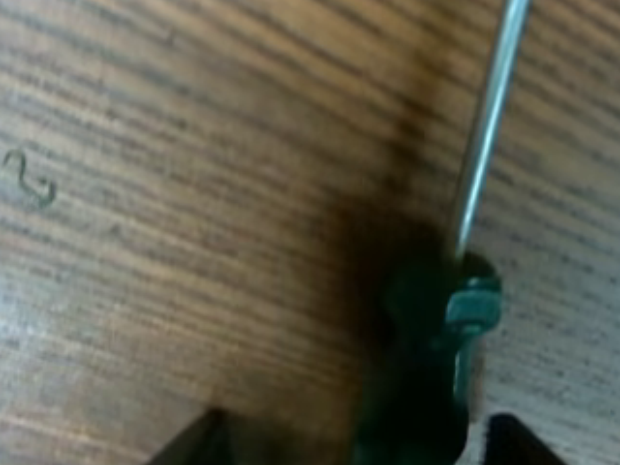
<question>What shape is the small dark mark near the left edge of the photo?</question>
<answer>A squiggly S-like curve</answer>
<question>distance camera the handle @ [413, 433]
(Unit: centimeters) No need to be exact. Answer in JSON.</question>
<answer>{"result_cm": 8}</answer>
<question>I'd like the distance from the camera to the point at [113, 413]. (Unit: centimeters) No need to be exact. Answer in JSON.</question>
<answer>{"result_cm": 10}</answer>
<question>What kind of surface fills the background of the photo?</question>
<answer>Brown wood grain</answer>
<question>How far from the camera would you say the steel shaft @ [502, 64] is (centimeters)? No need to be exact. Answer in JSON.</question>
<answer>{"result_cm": 8}</answer>
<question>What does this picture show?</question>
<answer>A blurry close-up of a tool with a dark green handle and a thin metal shaft, like a screwdriver, over a brown wood-grain surface, with dark gripper tips at the bottom edge.</answer>
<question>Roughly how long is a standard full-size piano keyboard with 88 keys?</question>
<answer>About 1.2 metres</answer>
